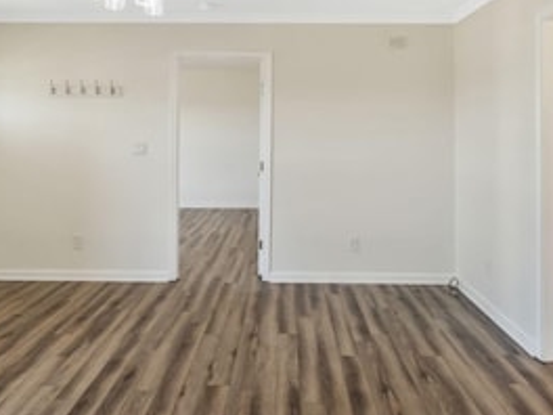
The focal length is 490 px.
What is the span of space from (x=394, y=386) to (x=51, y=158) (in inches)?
140

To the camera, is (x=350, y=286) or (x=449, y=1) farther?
(x=350, y=286)

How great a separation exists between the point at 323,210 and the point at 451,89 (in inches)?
64.9

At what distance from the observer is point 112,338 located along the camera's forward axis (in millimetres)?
3540

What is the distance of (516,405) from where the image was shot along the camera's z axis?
278 centimetres

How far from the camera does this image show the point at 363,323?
3.82m

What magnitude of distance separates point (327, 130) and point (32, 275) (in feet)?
10.1

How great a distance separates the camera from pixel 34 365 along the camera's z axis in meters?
3.16

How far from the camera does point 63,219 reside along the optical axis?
15.5ft

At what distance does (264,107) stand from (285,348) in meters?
2.18

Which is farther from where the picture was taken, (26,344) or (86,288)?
(86,288)

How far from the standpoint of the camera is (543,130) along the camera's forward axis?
9.99ft

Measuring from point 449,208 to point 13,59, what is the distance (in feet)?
14.2

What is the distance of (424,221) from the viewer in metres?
4.67

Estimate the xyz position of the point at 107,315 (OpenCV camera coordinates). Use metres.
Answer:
(-1.29, 0.77, 3.95)

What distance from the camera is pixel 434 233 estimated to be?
4.69 metres

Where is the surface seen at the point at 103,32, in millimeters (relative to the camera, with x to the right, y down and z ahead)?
(-1641, -1686, 4438)

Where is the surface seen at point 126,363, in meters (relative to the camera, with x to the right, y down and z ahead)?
(-0.91, 0.90, 3.19)

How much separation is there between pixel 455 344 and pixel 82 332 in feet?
8.38

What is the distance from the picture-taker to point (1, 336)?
3.54 m
